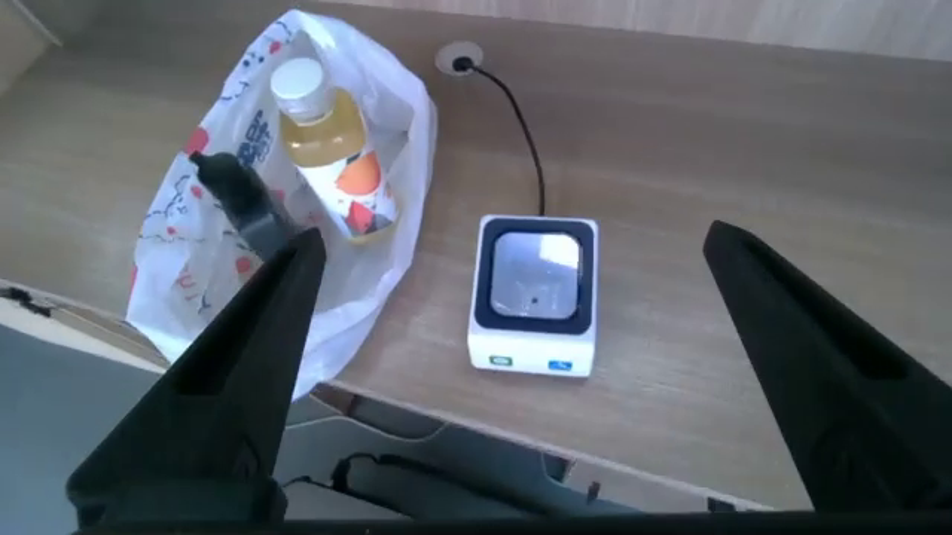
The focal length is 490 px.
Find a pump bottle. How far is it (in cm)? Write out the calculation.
Location: (246, 201)
Edge pixels: (224, 212), (262, 183)
Size in pixels = √((262 - 224)² + (212 - 183)²) = 48 px
Actual size ≈ 3.7 cm
Depth = focal length × actual size / size in pixels = 490 × 3.7 / 48 = 37.8 cm
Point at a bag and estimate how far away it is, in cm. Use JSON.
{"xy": [179, 283], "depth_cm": 36.9}
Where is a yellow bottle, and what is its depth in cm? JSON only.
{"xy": [335, 149], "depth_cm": 35.8}
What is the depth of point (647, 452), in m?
0.360
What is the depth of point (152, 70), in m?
0.655
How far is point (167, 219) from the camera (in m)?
0.375
